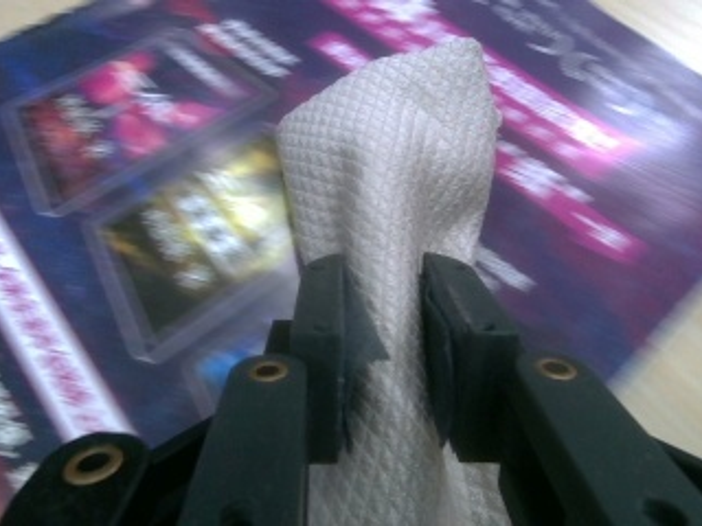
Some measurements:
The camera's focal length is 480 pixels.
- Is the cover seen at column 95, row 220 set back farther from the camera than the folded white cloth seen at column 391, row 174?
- yep
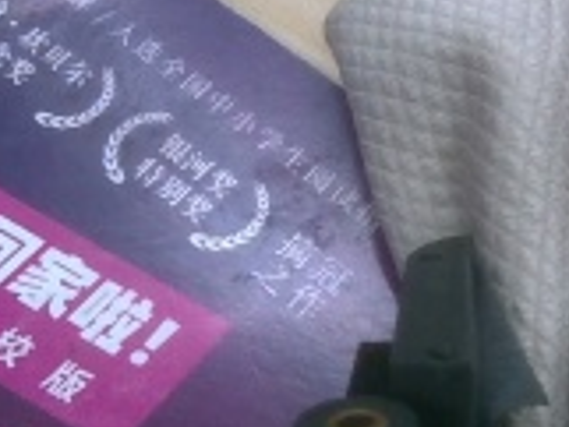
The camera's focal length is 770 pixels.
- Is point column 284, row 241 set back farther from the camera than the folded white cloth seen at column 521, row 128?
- yep
